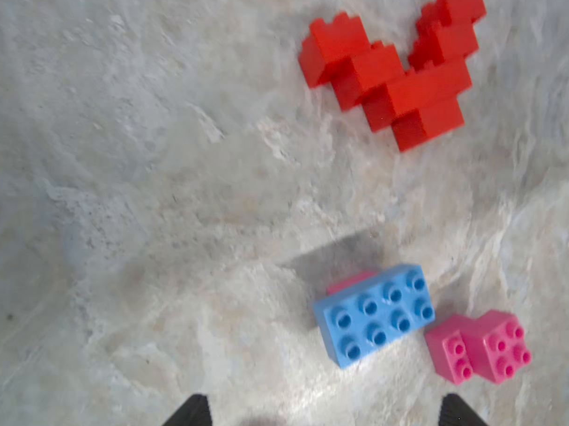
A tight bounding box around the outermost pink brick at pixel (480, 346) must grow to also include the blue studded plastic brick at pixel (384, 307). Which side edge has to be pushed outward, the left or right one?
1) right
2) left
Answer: 2) left
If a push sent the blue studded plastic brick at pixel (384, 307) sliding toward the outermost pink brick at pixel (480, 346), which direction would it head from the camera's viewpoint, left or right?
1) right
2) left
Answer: 1) right
